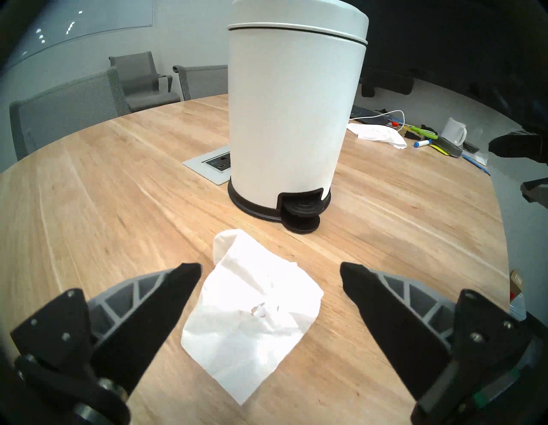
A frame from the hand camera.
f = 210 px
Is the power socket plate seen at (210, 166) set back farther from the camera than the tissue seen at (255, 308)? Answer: yes
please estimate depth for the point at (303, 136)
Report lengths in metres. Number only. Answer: 0.236
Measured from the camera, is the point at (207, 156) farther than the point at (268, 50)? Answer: yes
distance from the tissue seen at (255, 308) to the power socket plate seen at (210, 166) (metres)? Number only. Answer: 0.322
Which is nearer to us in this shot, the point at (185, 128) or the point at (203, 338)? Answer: point at (203, 338)
